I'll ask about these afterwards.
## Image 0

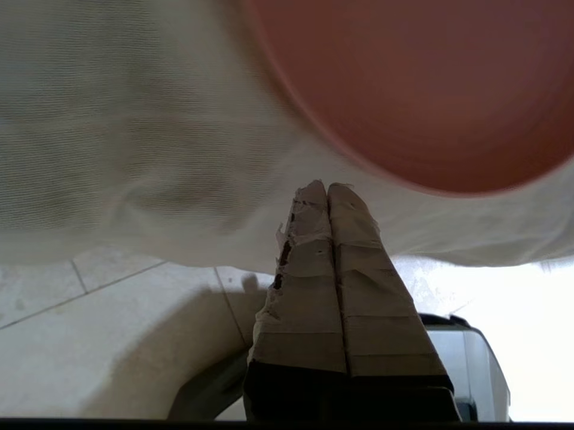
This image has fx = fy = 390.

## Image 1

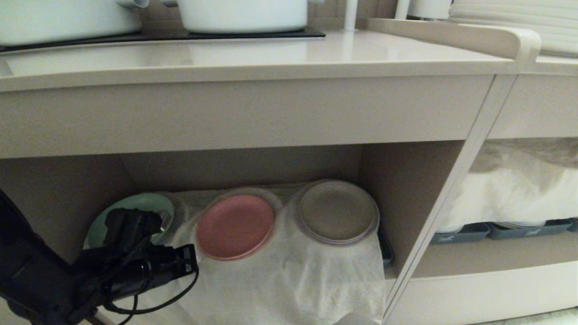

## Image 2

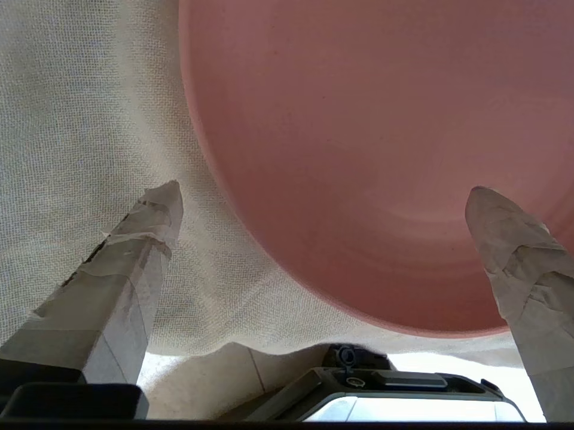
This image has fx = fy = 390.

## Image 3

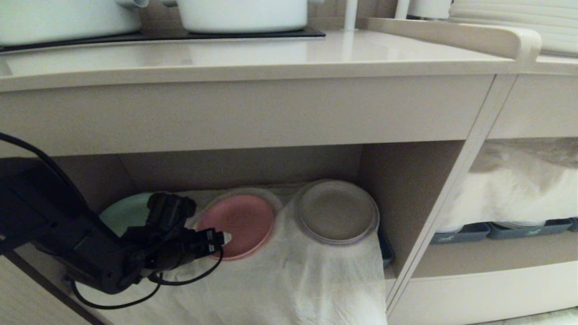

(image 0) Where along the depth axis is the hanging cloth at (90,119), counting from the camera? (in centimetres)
The hanging cloth at (90,119) sits about 13.5 cm away.
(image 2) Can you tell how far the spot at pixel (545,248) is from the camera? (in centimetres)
Somewhere near 9.2 cm.
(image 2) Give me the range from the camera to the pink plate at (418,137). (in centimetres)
I'd say 15.2 cm.
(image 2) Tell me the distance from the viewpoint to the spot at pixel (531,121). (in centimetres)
It's roughly 16.3 cm from the lens.
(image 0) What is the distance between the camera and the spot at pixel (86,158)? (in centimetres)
About 13.8 cm from the camera.
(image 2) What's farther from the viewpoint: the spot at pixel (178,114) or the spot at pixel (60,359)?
It would be the spot at pixel (178,114).
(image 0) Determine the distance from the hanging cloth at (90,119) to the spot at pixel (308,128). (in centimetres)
Looks like 7.8 cm.
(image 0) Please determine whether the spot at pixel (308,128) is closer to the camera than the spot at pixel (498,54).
yes
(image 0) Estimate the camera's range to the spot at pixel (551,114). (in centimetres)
I'd estimate 19.0 cm.
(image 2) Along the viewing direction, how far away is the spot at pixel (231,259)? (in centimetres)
I'd say 14.0 cm.
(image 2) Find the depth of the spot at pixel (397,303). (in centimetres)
Close to 14.2 cm.
